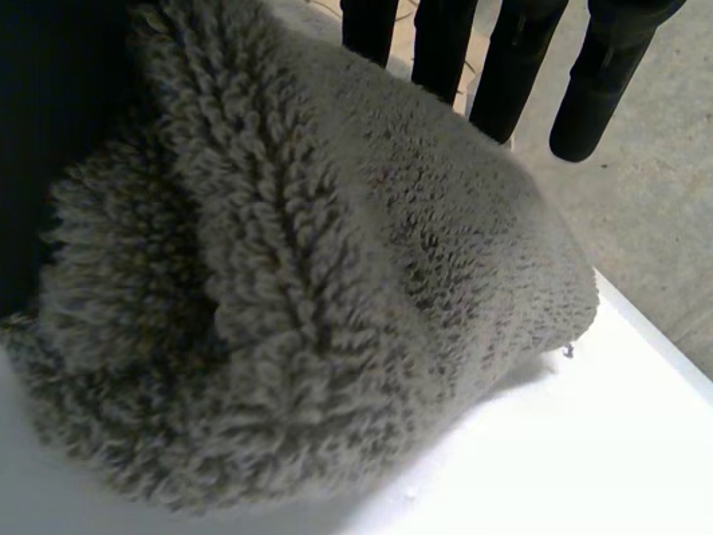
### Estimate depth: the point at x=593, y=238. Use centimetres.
The camera is 67.5 centimetres from the point at x=593, y=238.

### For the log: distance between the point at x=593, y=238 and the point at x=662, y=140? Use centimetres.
Around 14.2 centimetres, point to point.

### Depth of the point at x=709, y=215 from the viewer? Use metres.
Looks like 0.593 metres.

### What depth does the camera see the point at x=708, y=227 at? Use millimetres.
About 593 millimetres.

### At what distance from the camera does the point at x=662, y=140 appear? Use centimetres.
About 63.7 centimetres.

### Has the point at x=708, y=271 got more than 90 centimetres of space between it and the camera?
no

